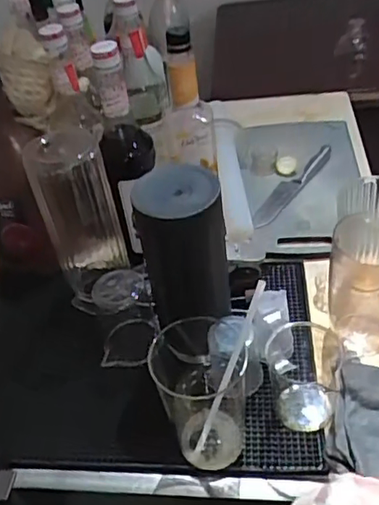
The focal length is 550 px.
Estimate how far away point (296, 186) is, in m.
0.839
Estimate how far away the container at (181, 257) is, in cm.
56.9
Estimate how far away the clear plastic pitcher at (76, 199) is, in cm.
68.8
